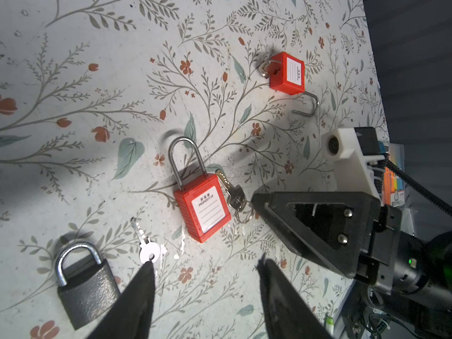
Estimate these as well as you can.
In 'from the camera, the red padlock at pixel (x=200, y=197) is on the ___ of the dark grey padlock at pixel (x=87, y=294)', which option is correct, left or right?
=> right
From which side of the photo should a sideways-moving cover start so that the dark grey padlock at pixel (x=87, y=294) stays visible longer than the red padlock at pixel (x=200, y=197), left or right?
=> right
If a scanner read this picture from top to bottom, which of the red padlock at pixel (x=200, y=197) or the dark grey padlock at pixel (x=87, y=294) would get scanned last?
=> the dark grey padlock
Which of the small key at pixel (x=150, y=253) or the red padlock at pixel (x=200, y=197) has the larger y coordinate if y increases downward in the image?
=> the small key
